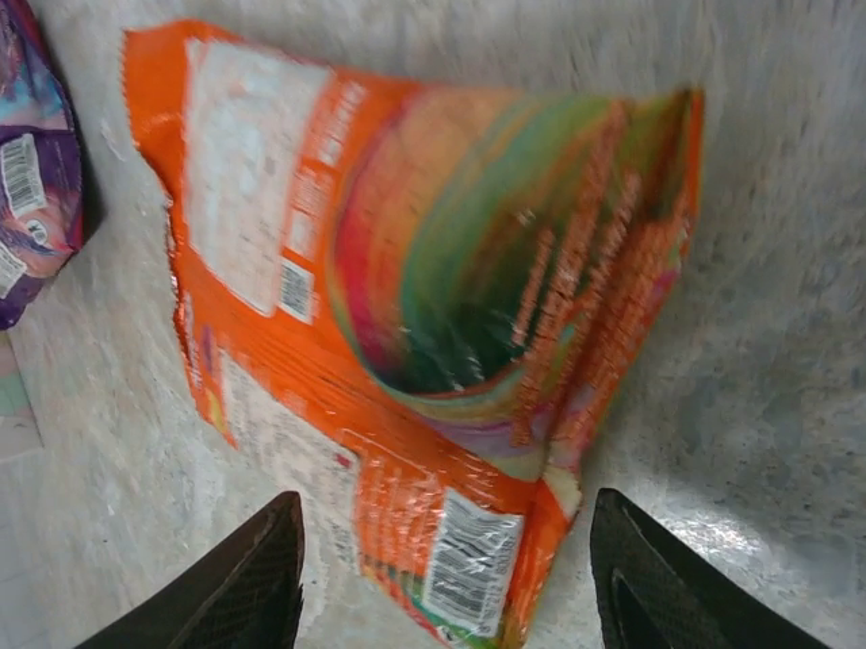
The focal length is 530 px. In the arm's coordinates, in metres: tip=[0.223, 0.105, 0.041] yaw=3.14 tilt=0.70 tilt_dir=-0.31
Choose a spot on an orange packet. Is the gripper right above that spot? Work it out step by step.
Orange packet: at (395, 249)
Going straight down, the gripper lands at: (477, 497)
Error right in the picture ≈ -0.014 m
Error up in the picture ≈ 0.047 m
Picture right, in the arm's axes = (cos(yaw), sin(yaw)) = (cos(3.14), sin(3.14)) = (-1.000, 0.002)
Picture up, in the arm's axes = (-sin(yaw), cos(yaw)) = (-0.002, -1.000)
Move = error right × picture right + error up × picture up = -0.014 × (-1.000, 0.002) + 0.047 × (-0.002, -1.000) = (0.014, -0.047) m
New position = tip + move = (0.223, 0.105) + (0.014, -0.047) = (0.237, 0.058) m
Distance to move = √(0.014² + (-0.047)²) = 0.049 m
Lined up (within 0.02 m)? 0.049 ≥ 0.02, so no
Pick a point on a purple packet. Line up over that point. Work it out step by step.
Purple packet: at (41, 156)
Going straight down, the gripper lands at: (477, 497)
Error right in the picture ≈ -0.240 m
Error up in the picture ≈ 0.074 m
Picture right, in the arm's axes = (cos(yaw), sin(yaw)) = (cos(3.14), sin(3.14)) = (-1.000, 0.002)
Picture up, in the arm's axes = (-sin(yaw), cos(yaw)) = (-0.002, -1.000)
Move = error right × picture right + error up × picture up = -0.240 × (-1.000, 0.002) + 0.074 × (-0.002, -1.000) = (0.240, -0.074) m
New position = tip + move = (0.223, 0.105) + (0.240, -0.074) = (0.463, 0.031) m
Distance to move = √(0.240² + (-0.074)²) = 0.251 m
Already lined up (within 0.02 m)? 0.251 ≥ 0.02, so no
